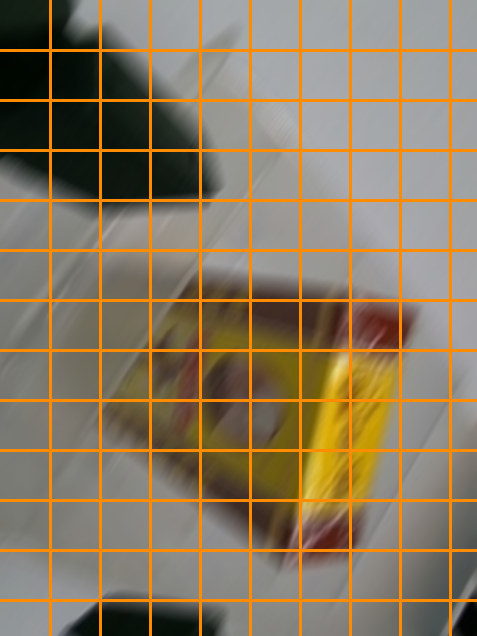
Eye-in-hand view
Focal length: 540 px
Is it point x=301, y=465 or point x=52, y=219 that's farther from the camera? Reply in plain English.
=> Point x=52, y=219 is the farther one.
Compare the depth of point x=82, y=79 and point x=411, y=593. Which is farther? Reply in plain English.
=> Point x=411, y=593 sits farther back.
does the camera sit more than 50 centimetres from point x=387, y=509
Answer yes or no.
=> no
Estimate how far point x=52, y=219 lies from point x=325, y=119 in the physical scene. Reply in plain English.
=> About 14.7 centimetres, straight-line.
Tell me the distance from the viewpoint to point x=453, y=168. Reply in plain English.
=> That's 32.8 centimetres.
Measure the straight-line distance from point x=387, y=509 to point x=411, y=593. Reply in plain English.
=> Looks like 4.8 centimetres.
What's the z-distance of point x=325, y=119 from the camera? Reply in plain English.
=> About 26.5 centimetres from the camera.
